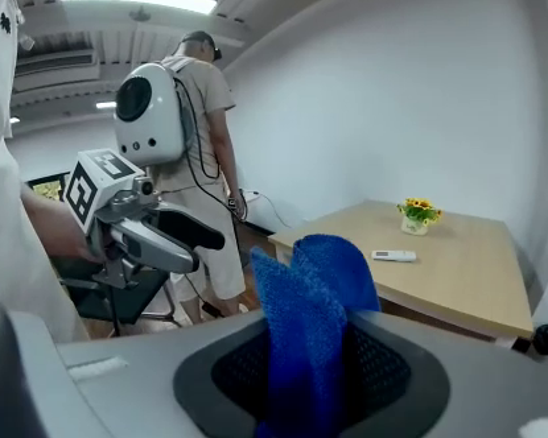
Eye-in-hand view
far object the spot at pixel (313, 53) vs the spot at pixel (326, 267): the spot at pixel (313, 53)
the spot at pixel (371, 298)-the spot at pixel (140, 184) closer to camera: the spot at pixel (371, 298)
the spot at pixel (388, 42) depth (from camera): 37.0 in
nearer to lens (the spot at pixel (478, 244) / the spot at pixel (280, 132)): the spot at pixel (478, 244)
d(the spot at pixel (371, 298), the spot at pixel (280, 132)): 86.2 in
